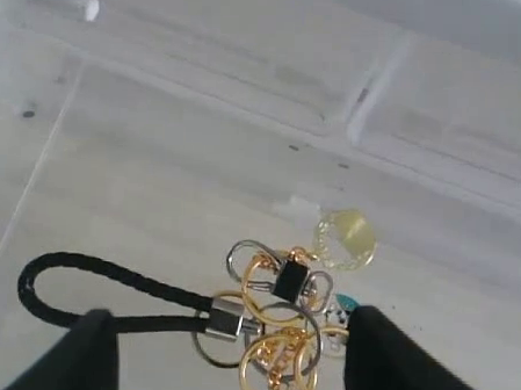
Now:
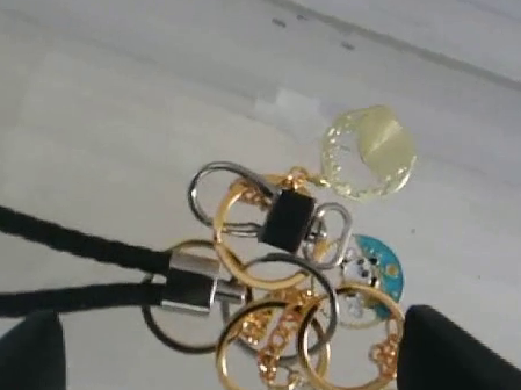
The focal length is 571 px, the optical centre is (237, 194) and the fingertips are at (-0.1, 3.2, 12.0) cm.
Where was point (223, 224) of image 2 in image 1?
[248, 281]
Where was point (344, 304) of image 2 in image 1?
[327, 341]
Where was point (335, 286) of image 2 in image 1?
[321, 327]
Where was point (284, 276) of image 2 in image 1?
[287, 318]
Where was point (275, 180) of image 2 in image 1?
[283, 254]
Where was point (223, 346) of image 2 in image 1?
[244, 363]
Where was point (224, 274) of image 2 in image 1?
[247, 314]
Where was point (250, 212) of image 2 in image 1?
[266, 275]
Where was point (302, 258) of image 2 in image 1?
[299, 306]
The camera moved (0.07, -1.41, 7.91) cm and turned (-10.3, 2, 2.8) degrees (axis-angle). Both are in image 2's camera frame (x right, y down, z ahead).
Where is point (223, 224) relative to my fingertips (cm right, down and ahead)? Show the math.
In image 1: (248, 281)
Lens distortion: small
With the camera's turn undone = (248, 281) rotated by (10.3, -2, -2.8) degrees = (230, 178)
Parallax in y = 178 − 224 = -46 px
Pixels from centre = 178 − 194 = -16 px
Depth = (focal length × move down − pixels from centre × move ahead) ÷ parallax = (571 × (-1.41) − (-16) × 7.91) ÷ (-46) = (-805.11 − (-126.56)) ÷ (-46) = -678.55 ÷ (-46) = 14.8 cm
Right of the camera = (x − centre x) × depth ÷ focal length = (223 − 237) × 14.8 ÷ 571 = -0.4 cm
Down from the camera = (y − centre y) × depth ÷ focal length = (224 − 194) × 14.8 ÷ 571 = 0.8 cm
Offset = (right, down, depth) − fingertips = (-0.4, 0.8, 14.8) − (-0.1, 3.2, 12.0) = (-0.3, -2.4, 2.8) cm
If I closed now, would that point be between the fingertips? no
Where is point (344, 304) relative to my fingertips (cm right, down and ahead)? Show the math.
In image 1: (327, 341)
Lens distortion: small
With the camera's turn undone = (327, 341) rotated by (10.3, -2, -2.8) degrees = (309, 231)
Parallax in y = 231 − 304 = -73 px
Pixels from centre = 231 − 194 = 37 px
Depth = (focal length × move down − pixels from centre × move ahead) ÷ parallax = (571 × (-1.41) − 37 × 7.91) ÷ (-73) = (-805.11 − 292.67) ÷ (-73) = -1097.78 ÷ (-73) = 15.0 cm
Right of the camera = (x − centre x) × depth ÷ focal length = (344 − 237) × 15.0 ÷ 571 = 2.8 cm
Down from the camera = (y − centre y) × depth ÷ focal length = (304 − 194) × 15.0 ÷ 571 = 2.9 cm
Offset = (right, down, depth) − fingertips = (2.8, 2.9, 15.0) − (-0.1, 3.2, 12.0) = (2.9, -0.3, 3.0) cm
If I closed now, would that point be between the fingertips? no
